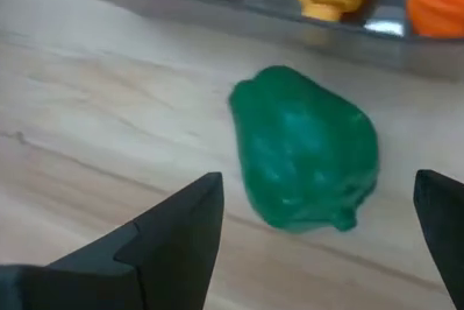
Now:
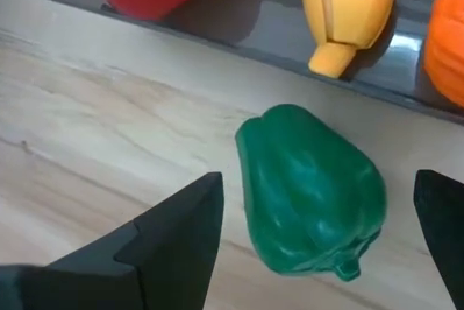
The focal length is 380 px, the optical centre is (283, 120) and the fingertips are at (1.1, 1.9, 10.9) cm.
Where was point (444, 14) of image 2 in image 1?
out of view
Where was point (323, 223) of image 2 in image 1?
[318, 171]
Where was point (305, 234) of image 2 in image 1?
[300, 183]
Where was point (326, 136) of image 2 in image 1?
[317, 91]
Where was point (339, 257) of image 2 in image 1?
[335, 205]
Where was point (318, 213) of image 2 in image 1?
[312, 162]
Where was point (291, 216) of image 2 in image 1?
[286, 168]
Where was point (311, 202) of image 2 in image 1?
[305, 152]
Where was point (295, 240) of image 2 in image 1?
[291, 189]
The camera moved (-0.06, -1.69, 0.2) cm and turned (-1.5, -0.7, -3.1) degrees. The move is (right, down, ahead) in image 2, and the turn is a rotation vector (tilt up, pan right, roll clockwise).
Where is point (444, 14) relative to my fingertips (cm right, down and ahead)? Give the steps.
Same point in image 1: out of view, so can't triangulate
Depth ≈ 9.6 cm
Right of the camera = (x − centre x) × depth / focal length = (444 − 283) × 9.6 / 380 = 4.1 cm
Down from the camera = (y − centre y) × depth / focal length = (14 − 120) × 9.6 / 380 = -2.7 cm
Offset = (right, down, depth) − fingertips = (4.1, -2.7, 9.6) − (1.1, 1.9, 10.9) = (3.0, -4.6, -1.3) cm
Would the fingertips close on that exact spot? no
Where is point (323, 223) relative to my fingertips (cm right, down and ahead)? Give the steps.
Same point in image 1: (318, 171)
Lens distortion: small
With the camera's turn undone = (318, 171) rotated by (1.5, 0.7, 3.1) degrees = (320, 163)
Disparity in y = 163 − 223 = -60 px
Pixels from centre = 163 − 120 = 43 px
Depth = (focal length × move down − pixels from centre × move ahead) / disparity = (380 × (-1.69) − 43 × 0.2) / (-60) = (-642.2 − 8.6) / (-60) = -650.8 / (-60) = 10.8 cm
Right of the camera = (x − centre x) × depth / focal length = (323 − 283) × 10.8 / 380 = 1.1 cm
Down from the camera = (y − centre y) × depth / focal length = (223 − 120) × 10.8 / 380 = 2.9 cm
Offset = (right, down, depth) − fingertips = (1.1, 2.9, 10.8) − (1.1, 1.9, 10.9) = (0.0, 1.0, -0.1) cm
Would the fingertips close on that exact spot? yes
